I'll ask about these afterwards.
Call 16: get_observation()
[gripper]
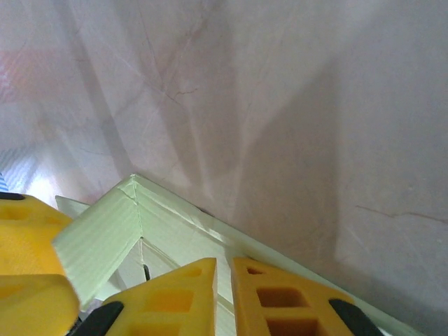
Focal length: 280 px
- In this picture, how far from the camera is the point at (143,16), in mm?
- 85 millimetres.
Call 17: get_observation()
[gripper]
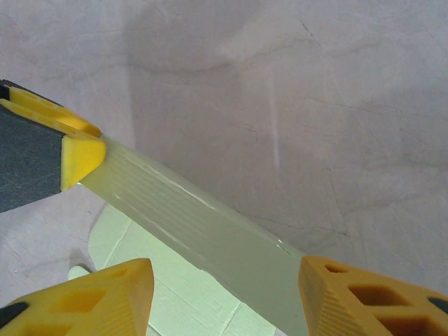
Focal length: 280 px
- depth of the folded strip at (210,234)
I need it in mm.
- 163 millimetres.
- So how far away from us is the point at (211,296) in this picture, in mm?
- 260 millimetres.
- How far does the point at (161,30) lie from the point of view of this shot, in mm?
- 317 millimetres.
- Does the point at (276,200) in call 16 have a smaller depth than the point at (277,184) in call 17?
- Yes.
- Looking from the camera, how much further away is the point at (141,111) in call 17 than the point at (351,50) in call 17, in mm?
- 54 millimetres.
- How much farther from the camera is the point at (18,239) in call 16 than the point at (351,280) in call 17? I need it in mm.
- 26 millimetres.
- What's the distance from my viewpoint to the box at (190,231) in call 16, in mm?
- 107 millimetres.
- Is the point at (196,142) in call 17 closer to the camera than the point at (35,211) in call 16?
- No.
